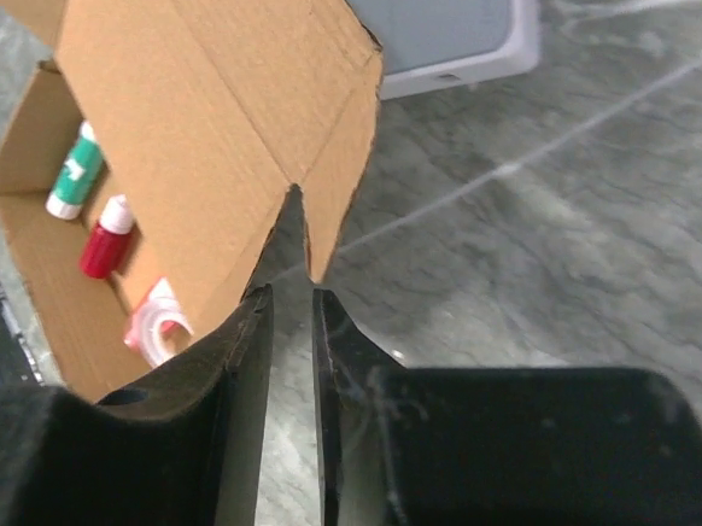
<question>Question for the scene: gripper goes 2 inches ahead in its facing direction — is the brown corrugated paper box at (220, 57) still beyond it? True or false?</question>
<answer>True</answer>
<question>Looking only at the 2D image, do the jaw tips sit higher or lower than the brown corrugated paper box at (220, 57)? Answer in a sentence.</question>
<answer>In the 2D image, the jaw tips appear lower than the brown corrugated paper box at (220, 57).</answer>
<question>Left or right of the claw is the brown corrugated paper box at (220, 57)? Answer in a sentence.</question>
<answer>In this image, the brown corrugated paper box at (220, 57) sits on the gripper's left.</answer>
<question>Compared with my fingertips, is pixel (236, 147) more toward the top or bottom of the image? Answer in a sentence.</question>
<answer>Pixel (236, 147) is nearer the top of the image than the fingertips.</answer>
